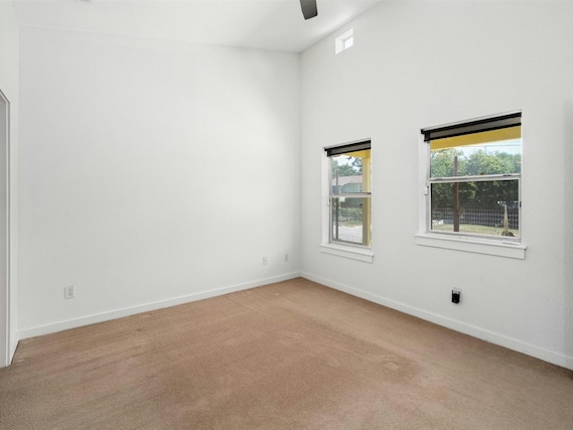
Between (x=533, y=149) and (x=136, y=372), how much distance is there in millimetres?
3478

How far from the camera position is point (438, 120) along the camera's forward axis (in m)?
3.25

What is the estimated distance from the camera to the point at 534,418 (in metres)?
1.95

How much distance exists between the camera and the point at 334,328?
3263mm

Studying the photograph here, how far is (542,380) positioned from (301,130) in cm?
394

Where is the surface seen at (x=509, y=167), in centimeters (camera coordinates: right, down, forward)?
(190, -40, 290)

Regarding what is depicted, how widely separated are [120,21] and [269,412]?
373 cm

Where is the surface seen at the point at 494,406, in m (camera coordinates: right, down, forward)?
(1.27, 1.17, 2.06)

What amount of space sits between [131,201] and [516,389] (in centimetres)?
376

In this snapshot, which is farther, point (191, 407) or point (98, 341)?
point (98, 341)

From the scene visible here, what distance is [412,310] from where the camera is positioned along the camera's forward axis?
140 inches

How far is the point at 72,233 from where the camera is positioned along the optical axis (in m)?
3.37

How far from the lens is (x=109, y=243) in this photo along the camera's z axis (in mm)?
3583

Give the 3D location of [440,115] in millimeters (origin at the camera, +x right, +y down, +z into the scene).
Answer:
(1469, -951, 3231)

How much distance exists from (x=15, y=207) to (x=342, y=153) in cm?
362

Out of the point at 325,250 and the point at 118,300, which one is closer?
the point at 118,300

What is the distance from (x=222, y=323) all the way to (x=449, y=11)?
3694 millimetres

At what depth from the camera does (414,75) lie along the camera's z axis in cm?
344

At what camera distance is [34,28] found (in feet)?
10.3

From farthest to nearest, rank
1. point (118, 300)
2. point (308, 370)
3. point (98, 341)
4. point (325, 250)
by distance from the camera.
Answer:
point (325, 250) → point (118, 300) → point (98, 341) → point (308, 370)

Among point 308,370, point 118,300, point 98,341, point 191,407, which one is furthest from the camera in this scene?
point 118,300

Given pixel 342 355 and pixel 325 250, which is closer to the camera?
pixel 342 355

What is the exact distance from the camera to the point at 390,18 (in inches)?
143
